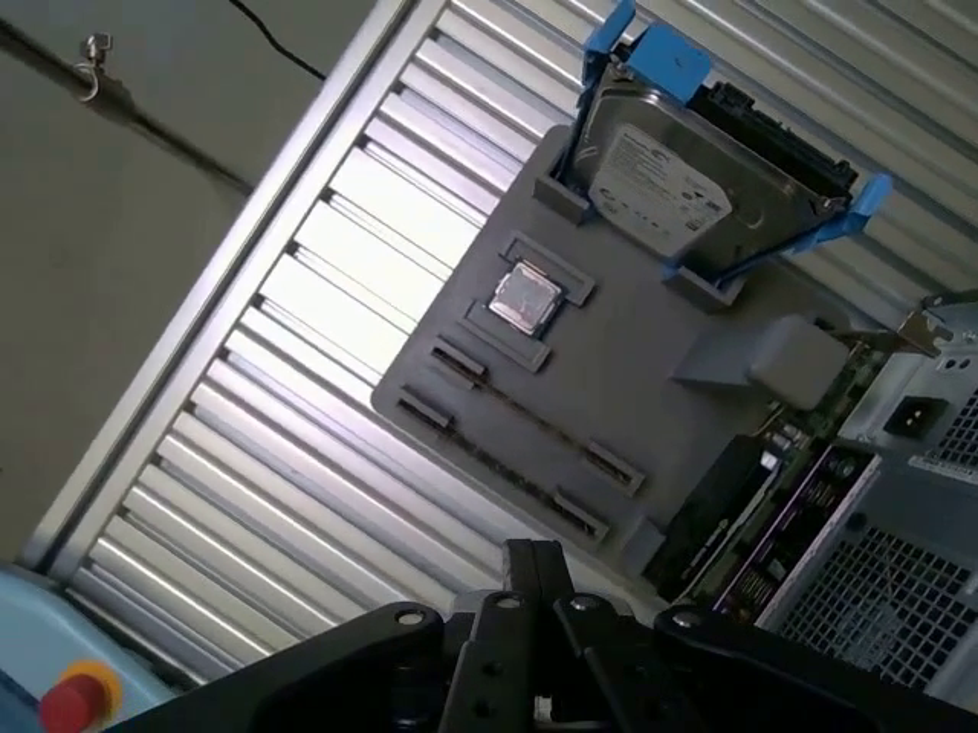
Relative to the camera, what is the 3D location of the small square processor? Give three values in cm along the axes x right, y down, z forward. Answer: (2.0, -4.1, 35.0)
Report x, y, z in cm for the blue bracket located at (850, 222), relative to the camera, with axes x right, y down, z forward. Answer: (12.9, -5.4, 21.4)
